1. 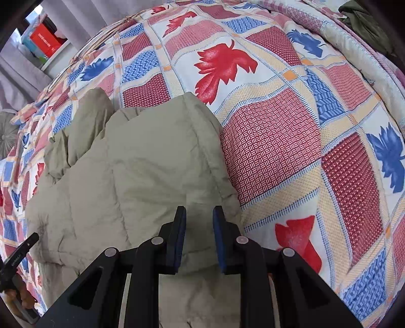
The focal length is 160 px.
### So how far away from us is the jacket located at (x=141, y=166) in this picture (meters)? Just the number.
0.139

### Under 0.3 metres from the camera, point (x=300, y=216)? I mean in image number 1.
Yes.

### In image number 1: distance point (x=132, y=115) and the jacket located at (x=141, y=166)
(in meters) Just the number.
0.109

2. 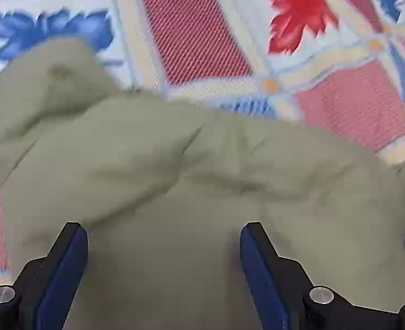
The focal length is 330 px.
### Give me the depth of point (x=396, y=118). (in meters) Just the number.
0.319

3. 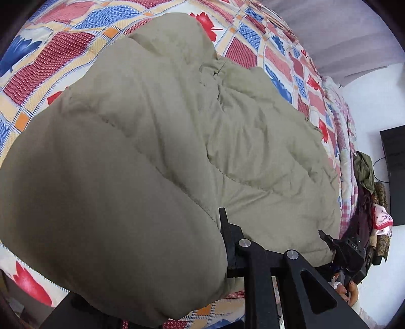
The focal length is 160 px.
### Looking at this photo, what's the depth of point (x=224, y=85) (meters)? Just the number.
0.194

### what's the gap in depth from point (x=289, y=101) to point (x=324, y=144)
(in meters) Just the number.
0.066

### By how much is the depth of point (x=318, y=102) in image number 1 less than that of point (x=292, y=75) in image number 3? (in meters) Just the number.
0.302

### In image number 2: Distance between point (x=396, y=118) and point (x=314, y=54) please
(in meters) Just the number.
0.116

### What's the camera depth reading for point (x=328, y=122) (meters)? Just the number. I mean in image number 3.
0.572

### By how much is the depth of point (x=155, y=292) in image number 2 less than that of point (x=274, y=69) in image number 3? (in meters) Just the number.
0.249

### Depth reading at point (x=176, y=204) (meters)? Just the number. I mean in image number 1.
0.135

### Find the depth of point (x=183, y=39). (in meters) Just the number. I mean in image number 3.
0.146

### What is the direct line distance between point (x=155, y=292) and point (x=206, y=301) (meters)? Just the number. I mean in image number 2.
0.021

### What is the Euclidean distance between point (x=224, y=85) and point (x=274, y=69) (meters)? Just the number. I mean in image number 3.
0.334

